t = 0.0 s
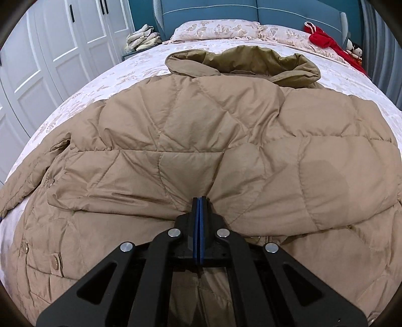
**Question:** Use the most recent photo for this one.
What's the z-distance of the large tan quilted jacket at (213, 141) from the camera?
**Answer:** 4.6in

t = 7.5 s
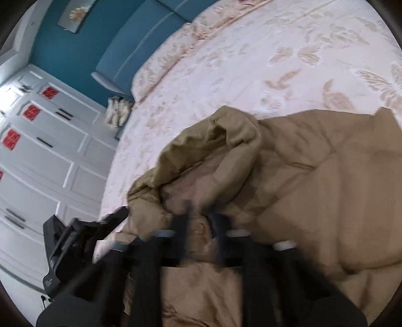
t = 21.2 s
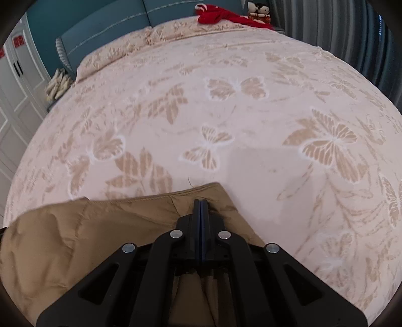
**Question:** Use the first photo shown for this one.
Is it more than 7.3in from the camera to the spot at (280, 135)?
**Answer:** No

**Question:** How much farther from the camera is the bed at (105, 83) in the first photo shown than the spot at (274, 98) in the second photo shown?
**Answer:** 8.4in

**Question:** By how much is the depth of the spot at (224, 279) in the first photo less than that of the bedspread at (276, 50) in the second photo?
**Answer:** 6.2in

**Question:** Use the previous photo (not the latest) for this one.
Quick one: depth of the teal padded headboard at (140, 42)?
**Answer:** 36.6in

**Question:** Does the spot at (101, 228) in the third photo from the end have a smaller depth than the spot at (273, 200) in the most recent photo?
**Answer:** Yes

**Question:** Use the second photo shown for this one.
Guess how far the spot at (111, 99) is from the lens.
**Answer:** 56.5in

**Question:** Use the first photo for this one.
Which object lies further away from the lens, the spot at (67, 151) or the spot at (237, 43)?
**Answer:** The spot at (237, 43)

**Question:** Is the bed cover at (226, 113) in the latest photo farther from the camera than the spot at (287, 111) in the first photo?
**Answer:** Yes

